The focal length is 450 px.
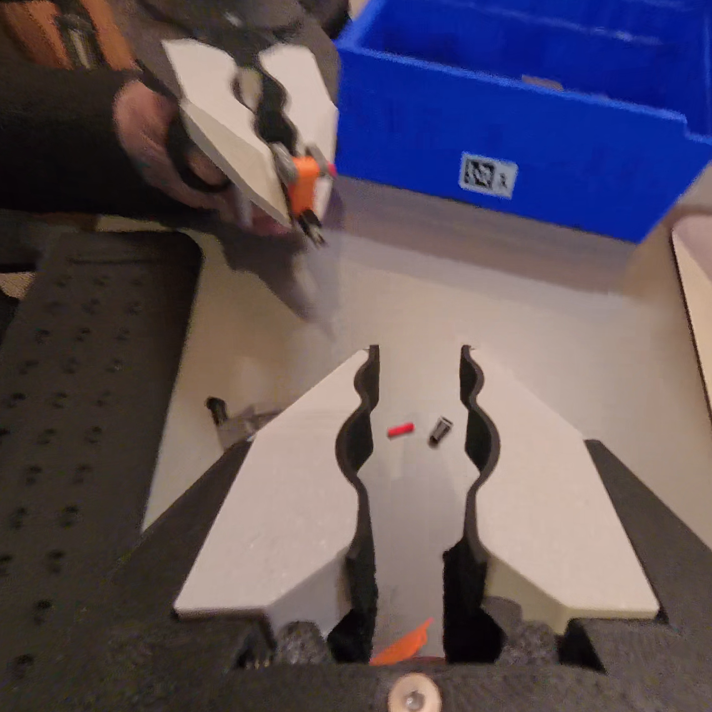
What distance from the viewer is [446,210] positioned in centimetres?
36.5

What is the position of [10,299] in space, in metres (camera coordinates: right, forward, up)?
(-0.240, 0.365, 0.037)

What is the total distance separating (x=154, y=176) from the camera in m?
0.328

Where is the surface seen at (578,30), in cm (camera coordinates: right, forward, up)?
(20.2, 39.9, 28.7)

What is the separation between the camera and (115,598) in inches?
2.61

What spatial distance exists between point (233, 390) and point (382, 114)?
0.702ft

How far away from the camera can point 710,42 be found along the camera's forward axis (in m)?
0.327

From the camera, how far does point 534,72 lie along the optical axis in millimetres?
437

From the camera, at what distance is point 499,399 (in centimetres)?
10.1

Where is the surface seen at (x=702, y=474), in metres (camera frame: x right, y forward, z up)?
(0.208, 0.235, -0.071)

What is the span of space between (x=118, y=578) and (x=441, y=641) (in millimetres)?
191

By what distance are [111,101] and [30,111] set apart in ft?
0.164

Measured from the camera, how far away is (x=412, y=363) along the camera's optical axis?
29.3 centimetres

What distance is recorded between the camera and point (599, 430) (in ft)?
0.839

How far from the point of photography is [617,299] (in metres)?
0.306

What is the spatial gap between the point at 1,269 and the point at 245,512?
1.985ft
